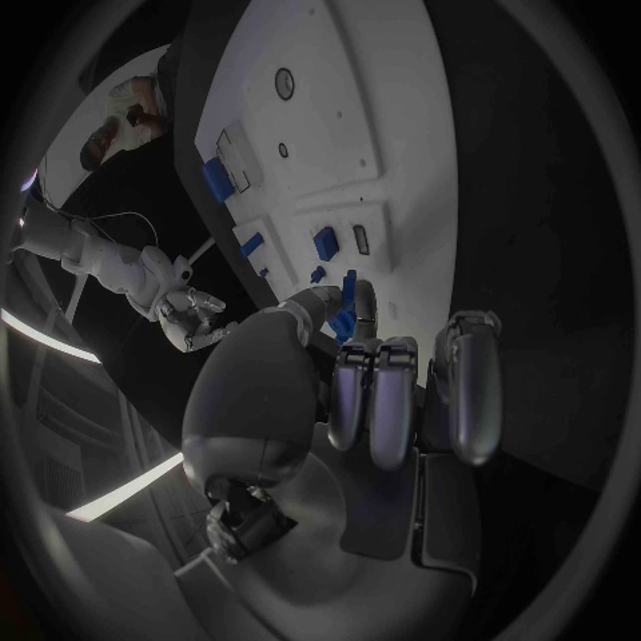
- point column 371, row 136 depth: 9.0 cm.
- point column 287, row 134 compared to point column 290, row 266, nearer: Point column 287, row 134.
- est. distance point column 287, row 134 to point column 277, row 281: 23.0 cm.
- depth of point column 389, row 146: 9.2 cm.
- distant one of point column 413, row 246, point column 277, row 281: Point column 277, row 281.
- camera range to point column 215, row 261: 132.2 cm.
